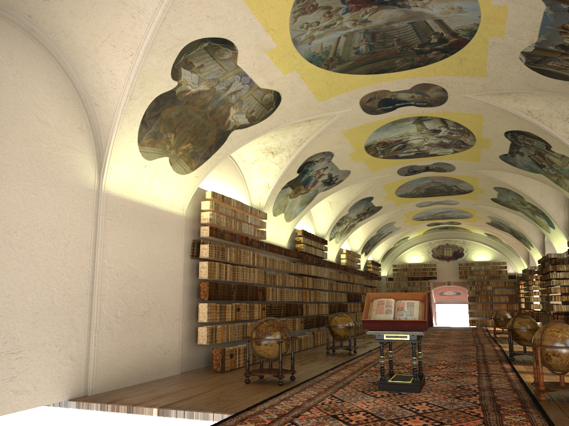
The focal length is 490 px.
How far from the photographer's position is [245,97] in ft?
39.1

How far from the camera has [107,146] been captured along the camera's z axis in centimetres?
1001

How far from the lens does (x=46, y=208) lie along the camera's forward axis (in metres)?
8.85

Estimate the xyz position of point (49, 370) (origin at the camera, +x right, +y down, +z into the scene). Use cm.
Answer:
(-416, 261, 870)

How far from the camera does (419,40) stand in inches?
427

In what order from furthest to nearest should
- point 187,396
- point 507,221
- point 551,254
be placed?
point 507,221
point 551,254
point 187,396

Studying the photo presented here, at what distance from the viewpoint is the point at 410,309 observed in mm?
9756

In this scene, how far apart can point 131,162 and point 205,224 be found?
3.37m

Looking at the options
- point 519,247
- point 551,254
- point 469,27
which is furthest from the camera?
point 519,247

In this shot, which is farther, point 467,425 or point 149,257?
point 149,257

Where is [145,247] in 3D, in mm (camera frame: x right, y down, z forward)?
(-3202, 575, 11380)

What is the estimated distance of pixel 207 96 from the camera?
36.4 feet

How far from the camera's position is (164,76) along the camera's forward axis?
9845 mm

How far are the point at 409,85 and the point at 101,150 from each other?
26.3 feet

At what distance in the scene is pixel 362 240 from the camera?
31.5m

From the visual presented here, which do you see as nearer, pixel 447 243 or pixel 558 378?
pixel 558 378

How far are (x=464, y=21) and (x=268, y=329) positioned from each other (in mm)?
7597

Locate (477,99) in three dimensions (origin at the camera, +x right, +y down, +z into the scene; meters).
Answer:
(5.22, -3.37, 13.37)

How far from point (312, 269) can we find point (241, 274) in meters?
7.21

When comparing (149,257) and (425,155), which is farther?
(425,155)

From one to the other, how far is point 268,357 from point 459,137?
1049 cm

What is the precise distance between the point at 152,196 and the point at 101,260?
2.31 meters

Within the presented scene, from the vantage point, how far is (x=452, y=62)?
458 inches
